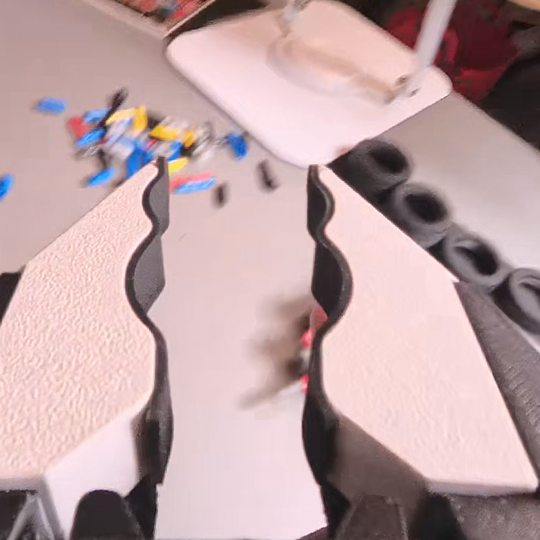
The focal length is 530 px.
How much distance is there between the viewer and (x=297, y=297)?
0.301 m

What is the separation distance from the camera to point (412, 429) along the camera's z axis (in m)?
0.072

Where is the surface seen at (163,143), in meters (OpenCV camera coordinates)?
(-0.070, -0.083, 0.330)

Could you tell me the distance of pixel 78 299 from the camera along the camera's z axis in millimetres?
88

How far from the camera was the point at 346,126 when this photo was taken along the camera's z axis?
0.401 meters

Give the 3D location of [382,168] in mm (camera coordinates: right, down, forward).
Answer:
(79, -75, 377)

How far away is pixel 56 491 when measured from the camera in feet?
0.212

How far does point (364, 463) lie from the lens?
0.074m

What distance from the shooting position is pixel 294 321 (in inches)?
11.46

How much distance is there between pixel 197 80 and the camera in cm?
38.6

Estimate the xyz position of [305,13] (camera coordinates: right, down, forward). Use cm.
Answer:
(3.3, -24.8, 48.8)

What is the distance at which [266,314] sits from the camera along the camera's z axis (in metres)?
0.289
